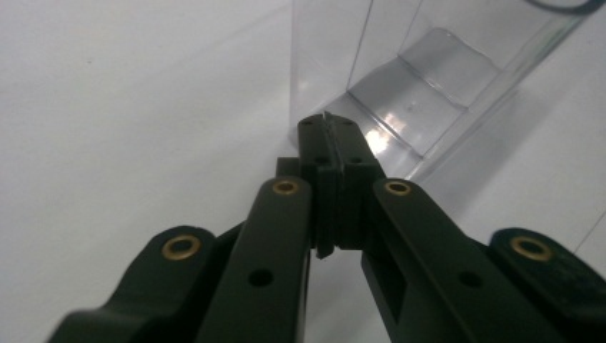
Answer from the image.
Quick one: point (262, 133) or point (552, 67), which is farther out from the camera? point (552, 67)
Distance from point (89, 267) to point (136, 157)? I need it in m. 0.048 metres
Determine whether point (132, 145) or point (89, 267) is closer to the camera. point (89, 267)
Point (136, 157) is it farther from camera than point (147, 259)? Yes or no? yes
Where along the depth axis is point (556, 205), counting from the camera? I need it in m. 0.142 metres
